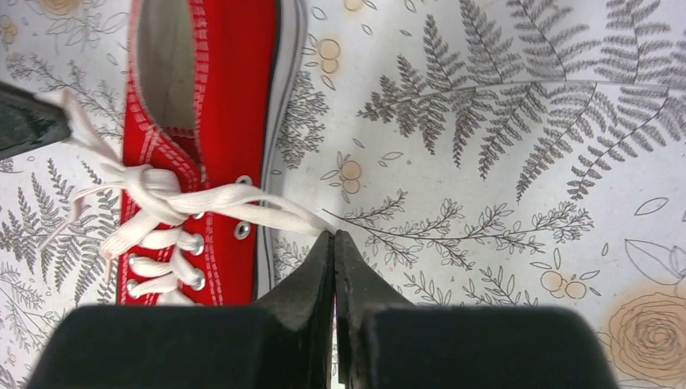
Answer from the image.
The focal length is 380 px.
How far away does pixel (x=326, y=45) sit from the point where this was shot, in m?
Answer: approximately 0.184 m
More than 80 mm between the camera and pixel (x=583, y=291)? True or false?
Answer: true
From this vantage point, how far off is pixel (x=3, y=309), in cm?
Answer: approximately 27.8 cm
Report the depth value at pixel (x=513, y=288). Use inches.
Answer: approximately 7.0 in
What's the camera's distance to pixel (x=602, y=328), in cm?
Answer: approximately 16.9 cm
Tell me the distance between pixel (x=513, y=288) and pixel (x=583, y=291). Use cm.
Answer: approximately 2.9 cm
